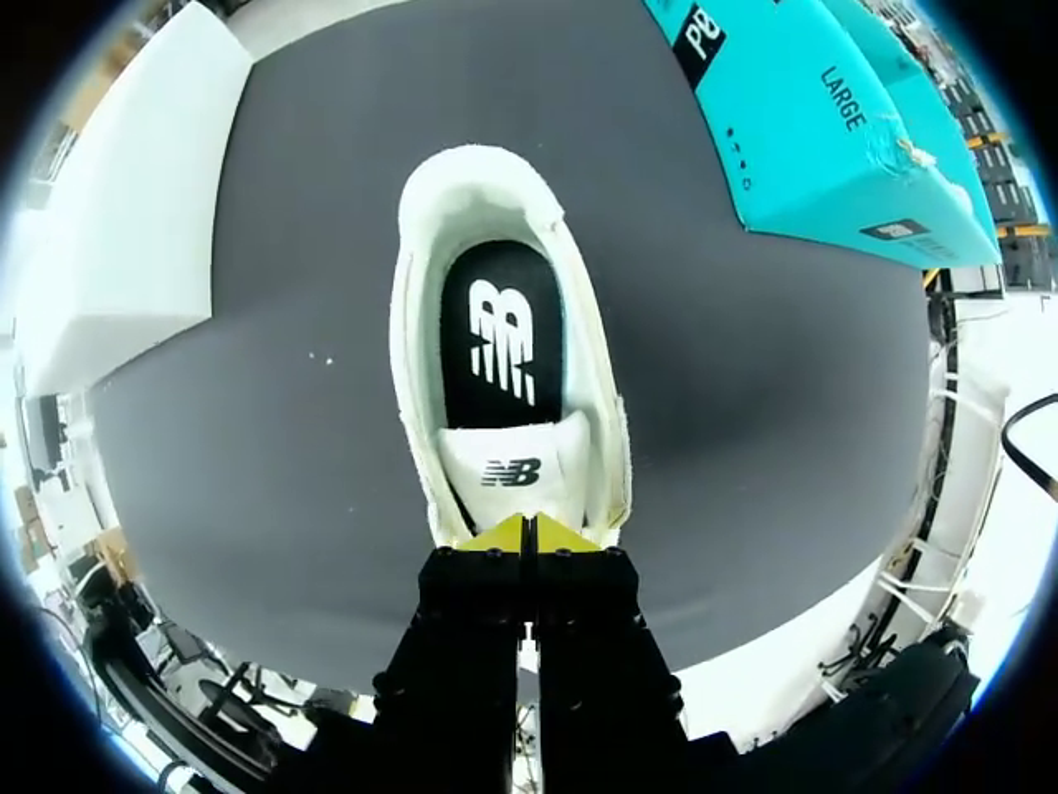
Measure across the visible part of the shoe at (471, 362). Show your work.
True size ≈ 7.9 cm
Edges: (393, 382), (601, 329)
Apparent size = sqrt((601 - 393)^2 + (382 - 329)^2) = 215 px
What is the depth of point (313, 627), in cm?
22.5
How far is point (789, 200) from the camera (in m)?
0.143
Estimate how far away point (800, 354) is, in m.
0.216
